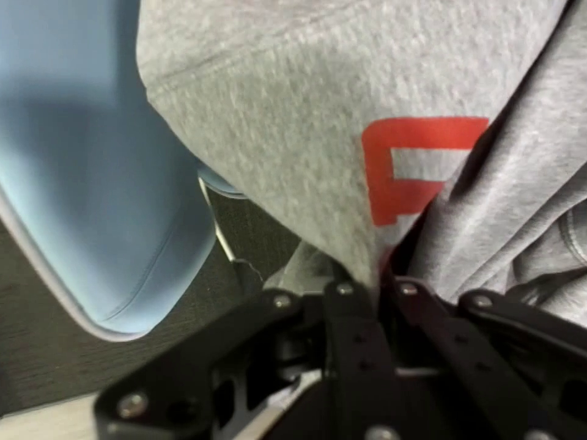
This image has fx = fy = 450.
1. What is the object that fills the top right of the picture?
It is a piece of soft fabric that looks like a sweatshirt or similar garment.
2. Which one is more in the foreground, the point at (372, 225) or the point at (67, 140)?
The point at (372, 225)
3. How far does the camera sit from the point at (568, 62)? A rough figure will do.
18 centimeters
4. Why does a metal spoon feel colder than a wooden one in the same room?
Metal conducts heat away from your hand faster than wood does.
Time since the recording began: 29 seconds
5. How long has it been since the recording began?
29 seconds
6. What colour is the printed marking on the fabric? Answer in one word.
Red
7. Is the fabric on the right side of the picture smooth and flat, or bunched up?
Bunched up in folds
